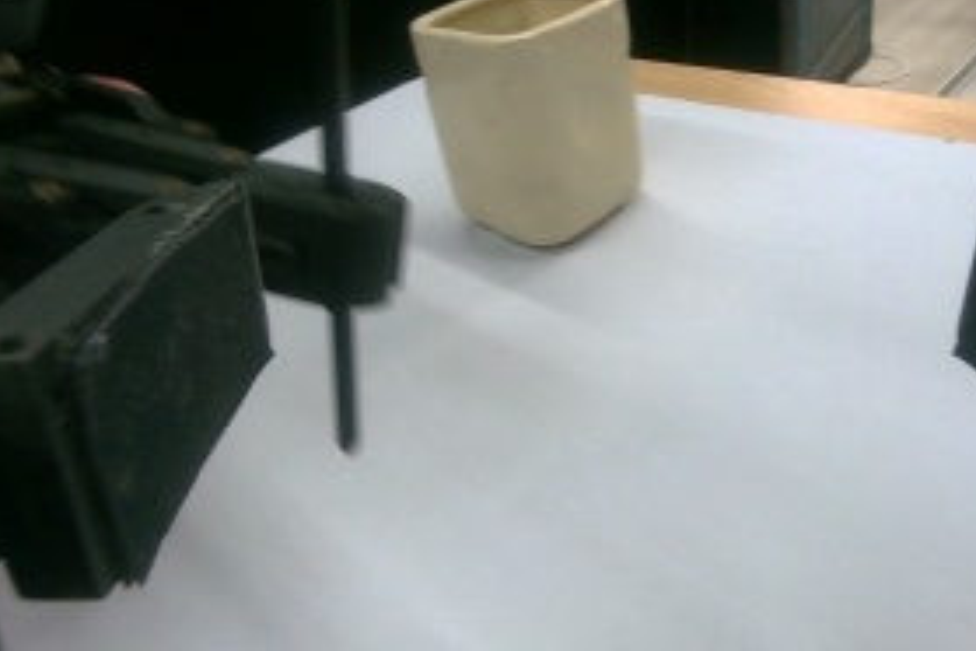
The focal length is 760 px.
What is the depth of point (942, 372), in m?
0.266
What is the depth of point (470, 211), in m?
0.393
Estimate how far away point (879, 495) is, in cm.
22.8
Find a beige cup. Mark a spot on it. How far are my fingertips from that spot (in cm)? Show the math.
Where the fingertips would meet: pixel (618, 274), depth ≈ 11.2 cm
Beige cup: pixel (519, 47), depth ≈ 31.4 cm
Forward = object depth − fingertip depth = 31.4 − 11.2 = 20.2 cm
Right of the fingertips ≈ -2.5 cm
Down from the fingertips ≈ -8.2 cm
Straight-line distance = √(forward² + right² + down²) = √(20.2² + (-2.5)² + (-8.2)²) = 21.9 cm
